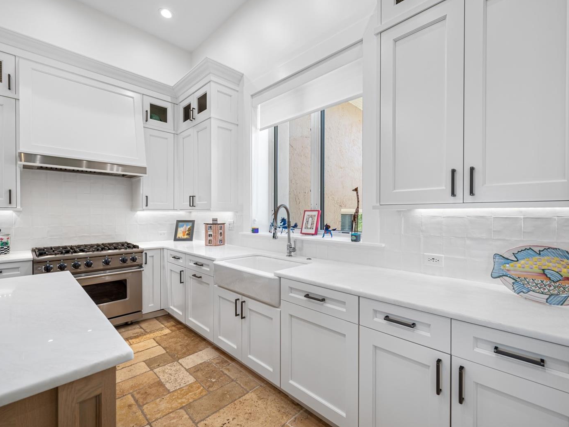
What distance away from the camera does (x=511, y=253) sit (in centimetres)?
134

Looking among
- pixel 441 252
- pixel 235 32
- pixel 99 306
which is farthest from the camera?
pixel 235 32

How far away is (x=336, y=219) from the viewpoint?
2.75 metres

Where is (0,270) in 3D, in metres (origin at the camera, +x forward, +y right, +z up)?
(2.52, -2.46, -0.50)

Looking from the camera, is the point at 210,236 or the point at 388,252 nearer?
the point at 388,252

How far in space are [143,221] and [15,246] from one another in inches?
49.5

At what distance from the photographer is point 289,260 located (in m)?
2.45

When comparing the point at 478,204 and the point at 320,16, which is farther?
the point at 320,16

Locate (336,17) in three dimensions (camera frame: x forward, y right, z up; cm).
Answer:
(235, 44, 166)

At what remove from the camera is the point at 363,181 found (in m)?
2.17

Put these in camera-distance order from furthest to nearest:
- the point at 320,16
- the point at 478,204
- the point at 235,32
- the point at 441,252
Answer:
the point at 235,32 → the point at 320,16 → the point at 441,252 → the point at 478,204

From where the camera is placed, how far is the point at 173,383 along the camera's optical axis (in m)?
2.16

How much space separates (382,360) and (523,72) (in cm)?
149

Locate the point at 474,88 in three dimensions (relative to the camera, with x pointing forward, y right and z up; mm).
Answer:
(1340, 941, 616)

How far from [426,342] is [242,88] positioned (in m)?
3.19

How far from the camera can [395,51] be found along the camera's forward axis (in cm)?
165

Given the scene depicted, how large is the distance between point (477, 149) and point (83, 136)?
3.55 meters

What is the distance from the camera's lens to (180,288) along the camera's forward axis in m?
3.14

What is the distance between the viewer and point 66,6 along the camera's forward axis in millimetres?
3348

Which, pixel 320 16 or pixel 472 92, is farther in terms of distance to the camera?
pixel 320 16

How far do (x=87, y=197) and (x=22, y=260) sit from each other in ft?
3.59

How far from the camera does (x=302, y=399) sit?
1743mm

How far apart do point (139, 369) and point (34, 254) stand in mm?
1540
